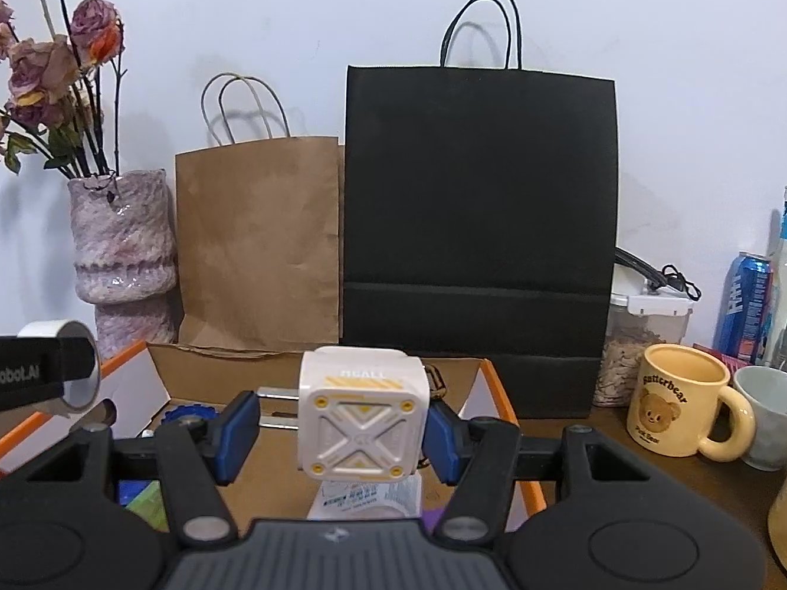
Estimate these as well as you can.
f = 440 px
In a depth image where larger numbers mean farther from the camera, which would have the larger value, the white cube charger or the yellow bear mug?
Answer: the yellow bear mug
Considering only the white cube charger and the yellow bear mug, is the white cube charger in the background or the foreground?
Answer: the foreground
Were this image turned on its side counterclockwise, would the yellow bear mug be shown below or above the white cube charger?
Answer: above
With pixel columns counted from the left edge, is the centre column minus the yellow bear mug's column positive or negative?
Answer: negative
